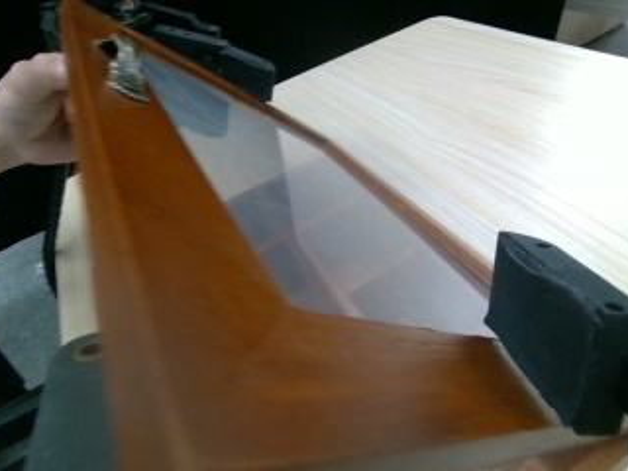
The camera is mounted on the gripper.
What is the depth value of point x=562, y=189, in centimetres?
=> 32.6
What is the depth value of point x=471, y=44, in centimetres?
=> 55.3
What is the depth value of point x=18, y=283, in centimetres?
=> 153.2
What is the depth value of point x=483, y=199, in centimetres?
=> 33.9
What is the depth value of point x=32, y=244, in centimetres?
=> 169.1
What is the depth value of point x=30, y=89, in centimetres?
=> 28.9
